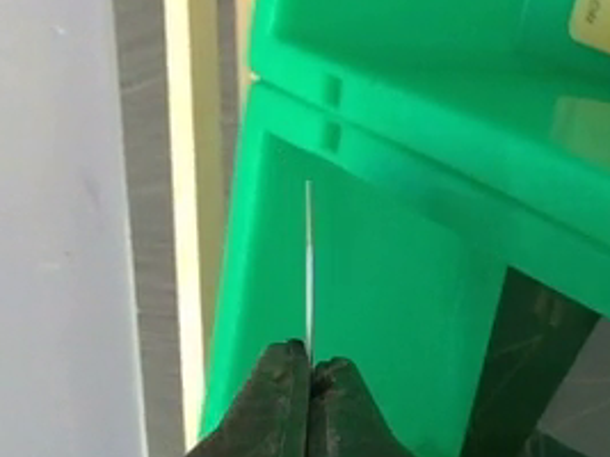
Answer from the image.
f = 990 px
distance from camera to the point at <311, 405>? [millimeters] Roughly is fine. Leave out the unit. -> 121
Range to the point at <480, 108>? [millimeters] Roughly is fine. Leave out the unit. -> 182
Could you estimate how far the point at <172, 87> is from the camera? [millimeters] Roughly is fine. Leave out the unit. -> 330
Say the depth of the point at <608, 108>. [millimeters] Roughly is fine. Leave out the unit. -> 199
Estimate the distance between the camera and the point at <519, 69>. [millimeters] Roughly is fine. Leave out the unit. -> 234
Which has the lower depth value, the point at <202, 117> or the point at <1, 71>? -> point at <202, 117>
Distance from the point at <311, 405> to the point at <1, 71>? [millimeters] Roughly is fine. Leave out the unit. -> 430
